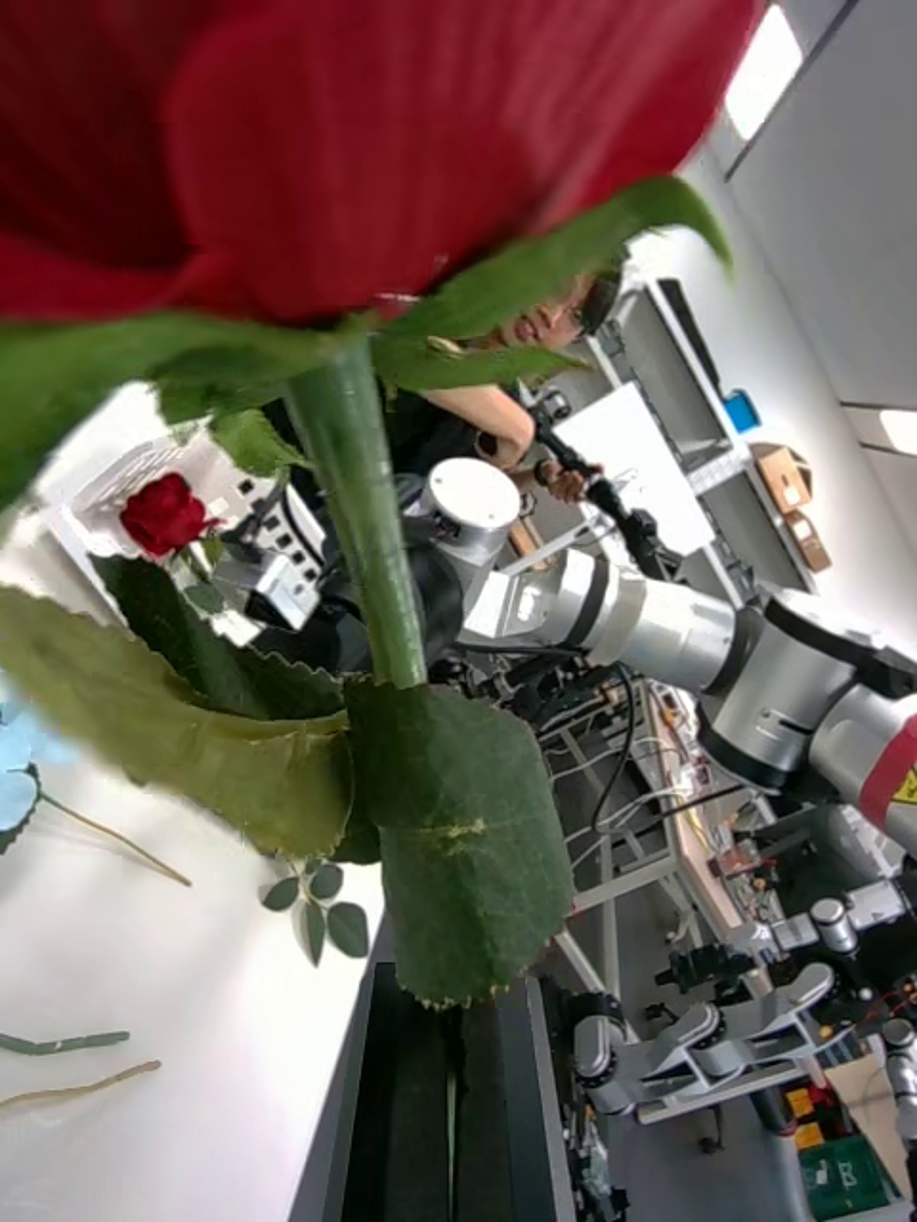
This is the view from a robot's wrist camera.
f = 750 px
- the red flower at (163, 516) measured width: 6.7 centimetres
